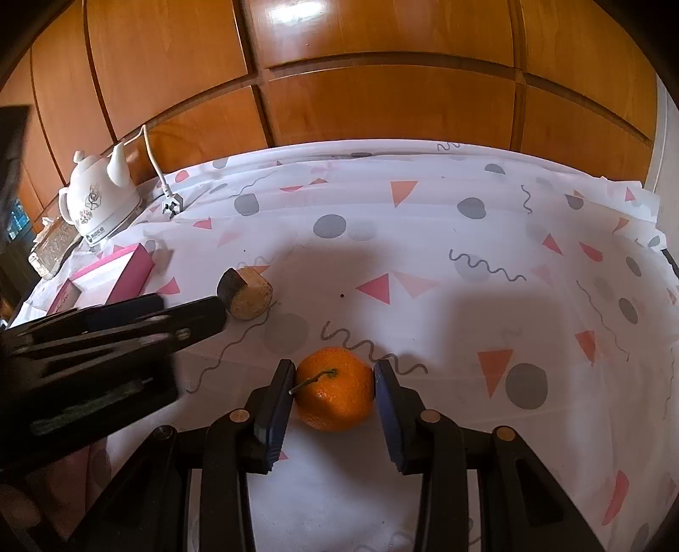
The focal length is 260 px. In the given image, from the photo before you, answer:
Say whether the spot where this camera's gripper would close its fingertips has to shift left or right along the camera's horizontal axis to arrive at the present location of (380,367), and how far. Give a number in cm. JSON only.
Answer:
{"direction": "right", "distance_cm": 2.0}

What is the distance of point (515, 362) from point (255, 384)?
157 mm

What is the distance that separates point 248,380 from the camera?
0.474 feet

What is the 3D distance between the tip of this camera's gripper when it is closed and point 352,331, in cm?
3.7

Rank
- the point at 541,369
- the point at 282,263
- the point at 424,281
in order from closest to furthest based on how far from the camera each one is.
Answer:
the point at 541,369, the point at 424,281, the point at 282,263

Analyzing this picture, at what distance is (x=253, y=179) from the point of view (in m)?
0.332

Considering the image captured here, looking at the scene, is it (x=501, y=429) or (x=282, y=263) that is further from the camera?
(x=282, y=263)

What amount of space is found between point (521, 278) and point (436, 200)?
0.359 ft

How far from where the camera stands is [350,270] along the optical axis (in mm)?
199

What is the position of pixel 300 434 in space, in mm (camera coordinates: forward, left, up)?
(121, 17, -71)

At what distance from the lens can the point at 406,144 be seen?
30.5 cm

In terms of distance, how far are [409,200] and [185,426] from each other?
257mm

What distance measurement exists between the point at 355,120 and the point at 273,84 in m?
0.140

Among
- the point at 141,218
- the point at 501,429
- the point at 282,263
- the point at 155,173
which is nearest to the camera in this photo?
the point at 501,429

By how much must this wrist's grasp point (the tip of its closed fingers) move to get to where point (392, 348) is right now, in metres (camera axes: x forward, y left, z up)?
(0.021, -0.034, 0.005)

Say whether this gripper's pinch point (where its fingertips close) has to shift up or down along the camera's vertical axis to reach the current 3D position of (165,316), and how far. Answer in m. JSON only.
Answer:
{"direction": "up", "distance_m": 0.028}

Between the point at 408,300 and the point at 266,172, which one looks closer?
the point at 408,300

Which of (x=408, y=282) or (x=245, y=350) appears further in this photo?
(x=408, y=282)

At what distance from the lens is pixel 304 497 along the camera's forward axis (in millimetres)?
97

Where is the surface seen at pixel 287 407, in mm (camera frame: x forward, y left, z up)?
(97, 19, -45)

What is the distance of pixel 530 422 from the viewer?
0.100m

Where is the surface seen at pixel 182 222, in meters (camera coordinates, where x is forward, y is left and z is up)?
(0.274, 0.186, 0.091)

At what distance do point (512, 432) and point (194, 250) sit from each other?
0.949 feet

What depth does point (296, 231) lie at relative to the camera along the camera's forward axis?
240mm

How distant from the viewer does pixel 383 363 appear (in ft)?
0.377

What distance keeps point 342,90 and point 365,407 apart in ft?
1.262

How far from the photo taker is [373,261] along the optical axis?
0.663ft
